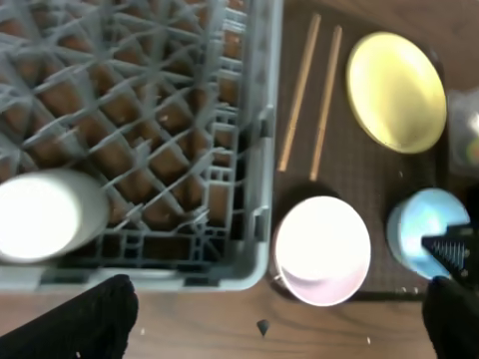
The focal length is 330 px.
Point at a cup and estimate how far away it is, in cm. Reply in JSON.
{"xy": [35, 215], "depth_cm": 21.5}
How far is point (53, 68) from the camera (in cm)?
31.8
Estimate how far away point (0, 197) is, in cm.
20.9
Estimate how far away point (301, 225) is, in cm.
39.4
